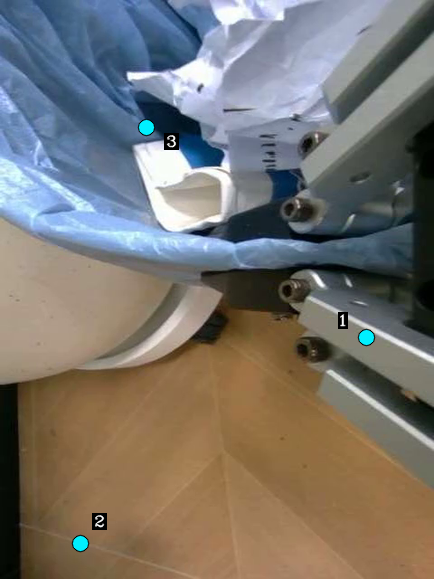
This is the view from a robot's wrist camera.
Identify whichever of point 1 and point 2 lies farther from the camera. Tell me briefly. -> Point 2, it's more distant.
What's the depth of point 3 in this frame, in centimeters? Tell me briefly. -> Point 3 sits about 19 cm away.
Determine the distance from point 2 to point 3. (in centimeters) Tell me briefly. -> Looks like 74 cm.
